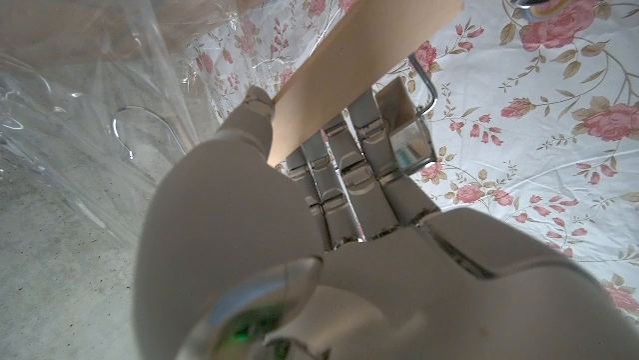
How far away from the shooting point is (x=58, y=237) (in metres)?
0.70

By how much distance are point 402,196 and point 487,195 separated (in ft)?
1.85

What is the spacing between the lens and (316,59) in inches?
4.07

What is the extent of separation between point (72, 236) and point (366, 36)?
3.479 ft

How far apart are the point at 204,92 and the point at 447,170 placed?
1.01 meters

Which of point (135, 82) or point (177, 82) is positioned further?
point (177, 82)

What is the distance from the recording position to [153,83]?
2.948 ft

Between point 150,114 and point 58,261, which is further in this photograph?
point 150,114

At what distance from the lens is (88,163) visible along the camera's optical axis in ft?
2.49

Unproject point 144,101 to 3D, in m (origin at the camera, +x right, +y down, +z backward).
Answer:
(-0.676, -0.307, -0.881)

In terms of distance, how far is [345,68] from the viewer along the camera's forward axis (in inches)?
4.20

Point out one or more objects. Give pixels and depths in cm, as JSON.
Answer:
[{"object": "strip", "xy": [359, 50], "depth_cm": 10.2}]

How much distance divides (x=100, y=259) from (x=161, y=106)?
0.58 meters

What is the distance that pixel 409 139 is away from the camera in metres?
0.12

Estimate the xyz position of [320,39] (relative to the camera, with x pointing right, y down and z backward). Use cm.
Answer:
(1.7, -35.9, -59.2)

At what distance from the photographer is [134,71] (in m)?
0.84

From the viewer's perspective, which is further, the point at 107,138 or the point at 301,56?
the point at 107,138

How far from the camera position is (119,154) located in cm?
82.9
